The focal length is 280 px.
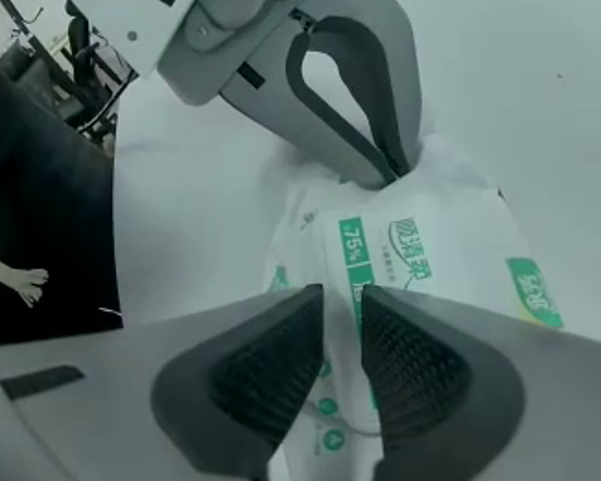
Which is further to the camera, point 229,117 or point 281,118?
point 229,117

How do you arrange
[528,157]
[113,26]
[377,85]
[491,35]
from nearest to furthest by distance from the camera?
[113,26]
[377,85]
[528,157]
[491,35]

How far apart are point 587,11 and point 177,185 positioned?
512 mm

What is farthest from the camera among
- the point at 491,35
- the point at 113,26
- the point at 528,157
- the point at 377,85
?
the point at 491,35

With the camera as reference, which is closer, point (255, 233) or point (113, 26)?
point (113, 26)

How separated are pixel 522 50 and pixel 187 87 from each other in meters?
0.290

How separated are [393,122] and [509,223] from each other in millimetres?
81

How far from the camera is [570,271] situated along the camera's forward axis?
11.6 centimetres

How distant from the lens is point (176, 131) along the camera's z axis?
0.303 meters

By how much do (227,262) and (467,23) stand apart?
34.3cm

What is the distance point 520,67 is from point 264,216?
256 mm

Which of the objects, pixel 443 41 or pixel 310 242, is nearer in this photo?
pixel 310 242

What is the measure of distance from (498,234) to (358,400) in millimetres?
103

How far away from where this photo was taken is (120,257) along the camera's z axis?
249 millimetres

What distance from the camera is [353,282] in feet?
0.441

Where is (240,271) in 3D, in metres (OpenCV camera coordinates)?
(-0.040, 0.022, 0.195)

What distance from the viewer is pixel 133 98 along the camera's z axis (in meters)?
0.409

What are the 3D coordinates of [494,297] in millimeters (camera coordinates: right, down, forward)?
(88, 32, 115)

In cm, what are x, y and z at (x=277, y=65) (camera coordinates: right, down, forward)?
(-1.3, -7.7, 10.9)

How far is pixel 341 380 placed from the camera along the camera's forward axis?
13.3 centimetres

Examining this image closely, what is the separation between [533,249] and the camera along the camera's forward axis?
4.99 inches

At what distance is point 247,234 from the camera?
0.670 ft

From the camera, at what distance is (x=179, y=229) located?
233mm
